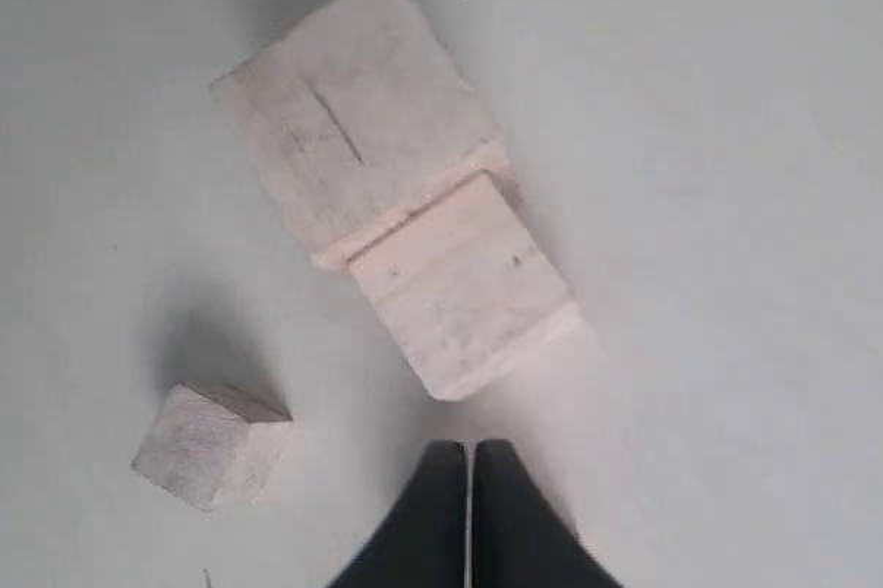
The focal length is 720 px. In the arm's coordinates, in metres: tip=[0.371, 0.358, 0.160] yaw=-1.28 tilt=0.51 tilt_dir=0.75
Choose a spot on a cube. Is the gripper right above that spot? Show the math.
Cube: pixel (213, 445)
Where the gripper would land: (562, 416)
Gap right in the image ≈ -0.132 m
Gap up in the image ≈ -0.013 m
Image right, in the arm's axes = (cos(yaw), sin(yaw)) = (cos(-1.28), sin(-1.28)) = (0.287, -0.958)
Image up, in the arm's axes = (-sin(yaw), cos(yaw)) = (0.958, 0.287)
Move = gap right × image right + gap up × image up = -0.132 × (0.287, -0.958) + (-0.013) × (0.958, 0.287) = (-0.050, 0.123) m
Target = tip + move = (0.371, 0.358) + (-0.050, 0.123) = (0.321, 0.481) m
Length of the move = √((-0.050)² + 0.123²) = 0.133 m
Lined up (within 0.02 m)? 0.133 ≥ 0.02, so no
